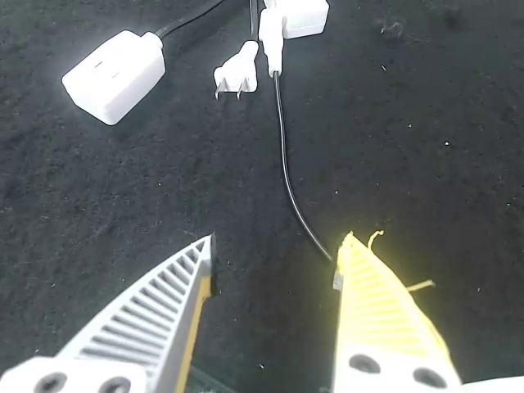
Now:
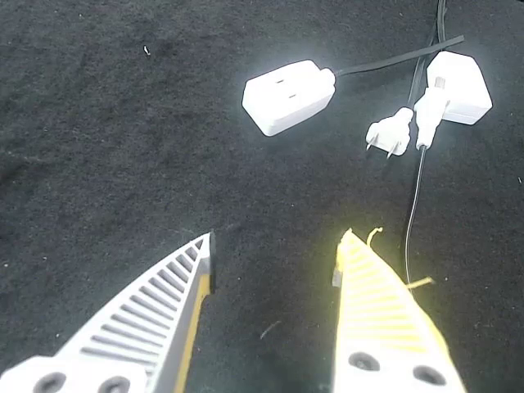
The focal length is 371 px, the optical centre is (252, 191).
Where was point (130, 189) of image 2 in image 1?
out of view
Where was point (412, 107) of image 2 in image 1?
[256, 38]
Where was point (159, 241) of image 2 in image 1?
[25, 278]
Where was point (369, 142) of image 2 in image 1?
[217, 90]
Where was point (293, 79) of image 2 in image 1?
[111, 56]
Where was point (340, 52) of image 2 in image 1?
[166, 10]
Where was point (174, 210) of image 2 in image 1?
[33, 240]
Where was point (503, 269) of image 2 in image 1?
[389, 159]
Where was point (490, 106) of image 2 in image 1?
[327, 6]
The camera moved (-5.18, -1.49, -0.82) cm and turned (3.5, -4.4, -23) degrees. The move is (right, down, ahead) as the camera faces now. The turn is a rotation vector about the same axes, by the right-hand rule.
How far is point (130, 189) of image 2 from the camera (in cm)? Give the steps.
Same point in image 1: out of view, so can't triangulate
Estimated depth ≈ 18.8 cm
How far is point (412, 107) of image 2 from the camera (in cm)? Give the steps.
Same point in image 1: (256, 38)
Lens distortion: small
With the camera's turn undone = (256, 38) rotated by (-3.5, 4.4, 23) degrees = (338, 81)
Shift in x = 338 − 412 = -74 px
Pixels from centre = 338 − 252 = 86 px
Depth = (focal length × move right − pixels from centre × move ahead) ÷ shift = (371 × (-5.18) − 86 × (-0.82)) ÷ (-74) = (-1921.78 − (-70.52)) ÷ (-74) = -1851.26 ÷ (-74) = 25.0 cm
